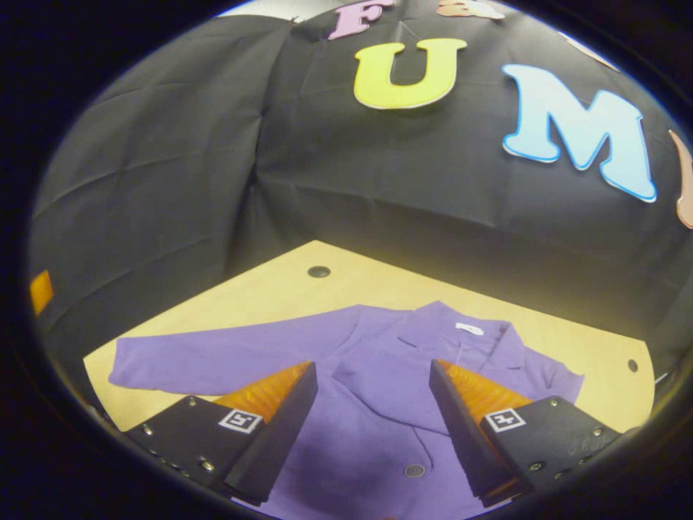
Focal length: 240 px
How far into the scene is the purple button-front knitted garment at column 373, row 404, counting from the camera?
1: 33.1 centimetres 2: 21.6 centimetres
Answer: 2: 21.6 centimetres
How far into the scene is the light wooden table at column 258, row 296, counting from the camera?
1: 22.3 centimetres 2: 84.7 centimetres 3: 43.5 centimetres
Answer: 3: 43.5 centimetres
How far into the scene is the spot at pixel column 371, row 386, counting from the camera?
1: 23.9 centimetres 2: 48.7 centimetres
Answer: 1: 23.9 centimetres
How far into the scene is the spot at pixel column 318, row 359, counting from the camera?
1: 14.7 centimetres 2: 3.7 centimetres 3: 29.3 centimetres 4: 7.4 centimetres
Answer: 3: 29.3 centimetres
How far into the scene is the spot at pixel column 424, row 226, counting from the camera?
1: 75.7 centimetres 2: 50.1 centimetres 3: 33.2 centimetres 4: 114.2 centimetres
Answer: 2: 50.1 centimetres
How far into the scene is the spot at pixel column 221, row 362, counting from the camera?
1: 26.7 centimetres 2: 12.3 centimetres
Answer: 1: 26.7 centimetres
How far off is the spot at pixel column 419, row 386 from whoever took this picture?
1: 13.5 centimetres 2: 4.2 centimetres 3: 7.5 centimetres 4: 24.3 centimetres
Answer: 4: 24.3 centimetres
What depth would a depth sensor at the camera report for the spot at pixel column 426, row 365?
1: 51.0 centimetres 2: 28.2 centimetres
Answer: 2: 28.2 centimetres
